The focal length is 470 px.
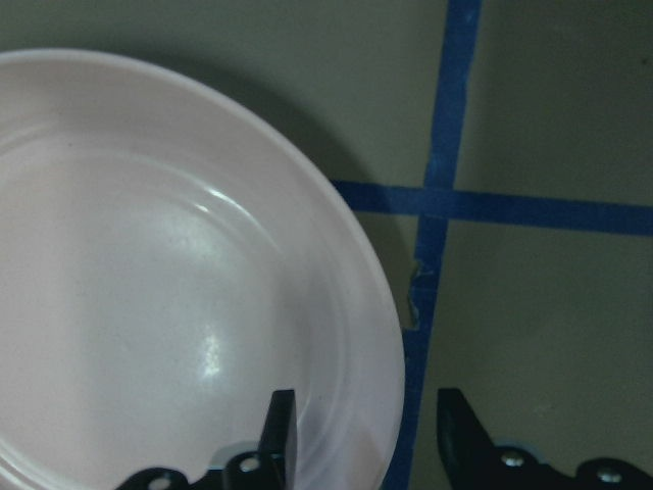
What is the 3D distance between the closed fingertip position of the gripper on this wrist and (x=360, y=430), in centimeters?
1.0

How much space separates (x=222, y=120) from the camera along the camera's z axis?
0.14 metres

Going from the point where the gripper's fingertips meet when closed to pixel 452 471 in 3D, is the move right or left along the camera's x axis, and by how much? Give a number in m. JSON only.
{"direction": "right", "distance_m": 0.024}

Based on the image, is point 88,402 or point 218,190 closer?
point 218,190

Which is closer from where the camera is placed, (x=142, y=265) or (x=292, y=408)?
(x=292, y=408)

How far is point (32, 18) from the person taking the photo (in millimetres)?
150

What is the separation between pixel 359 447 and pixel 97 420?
0.10m

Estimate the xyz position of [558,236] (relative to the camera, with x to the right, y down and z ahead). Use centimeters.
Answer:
(7.7, -0.4, 15.8)

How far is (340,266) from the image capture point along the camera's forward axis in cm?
15.1

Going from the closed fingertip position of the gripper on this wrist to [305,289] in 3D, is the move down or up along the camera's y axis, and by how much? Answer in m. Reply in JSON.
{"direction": "up", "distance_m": 0.043}

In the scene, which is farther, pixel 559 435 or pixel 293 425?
pixel 559 435

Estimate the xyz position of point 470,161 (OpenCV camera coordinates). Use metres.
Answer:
(0.046, -0.028, 0.154)

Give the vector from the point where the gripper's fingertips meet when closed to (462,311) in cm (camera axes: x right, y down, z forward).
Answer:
(3.5, -3.4, 0.7)

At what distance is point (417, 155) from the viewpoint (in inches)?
6.07

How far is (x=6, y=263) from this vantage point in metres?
0.17

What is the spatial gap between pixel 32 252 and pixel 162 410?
2.86 inches

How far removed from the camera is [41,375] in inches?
6.96

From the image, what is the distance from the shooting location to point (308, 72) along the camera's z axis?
0.491ft

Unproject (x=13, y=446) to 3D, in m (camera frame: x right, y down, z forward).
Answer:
(-0.125, 0.079, 0.187)

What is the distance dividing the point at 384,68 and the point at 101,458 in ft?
0.58

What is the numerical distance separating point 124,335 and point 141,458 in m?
0.05

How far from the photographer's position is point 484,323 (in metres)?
0.17

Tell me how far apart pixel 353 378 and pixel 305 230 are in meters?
0.05

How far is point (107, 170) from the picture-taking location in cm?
15.5

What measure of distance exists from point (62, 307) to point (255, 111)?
0.321 ft
